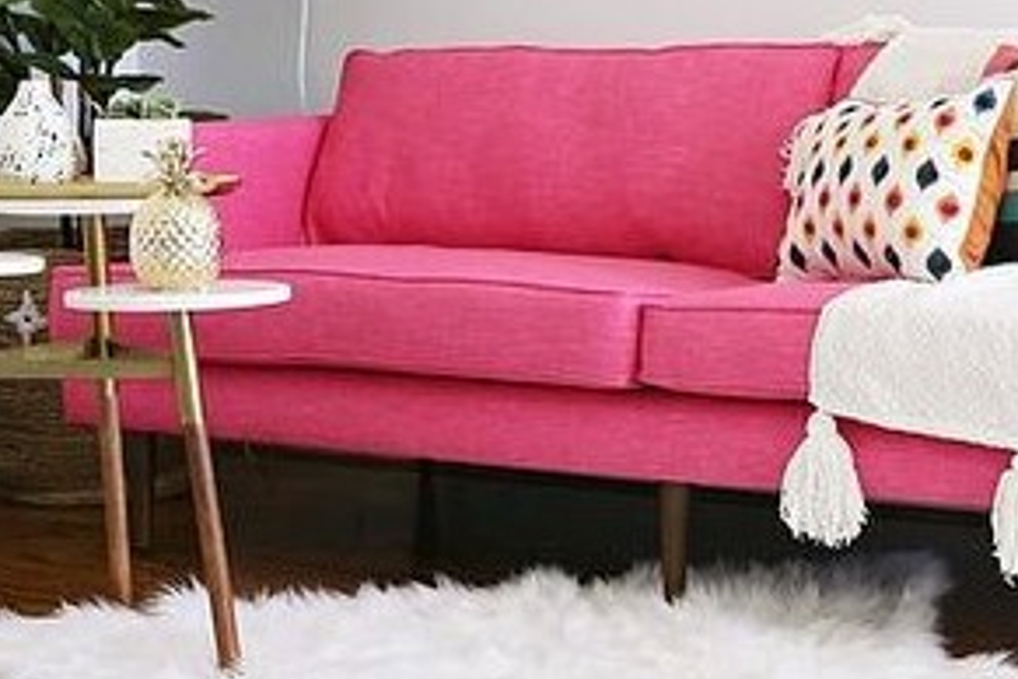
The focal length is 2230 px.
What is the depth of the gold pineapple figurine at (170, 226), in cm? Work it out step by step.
Endpoints: (177, 139), (177, 294)
Actual size ≈ 20.8 cm
Apparent size = 294 - 139 = 155 px
Depth = focal length * actual size / apparent size = 2230 * 20.8 / 155 = 299.3 cm
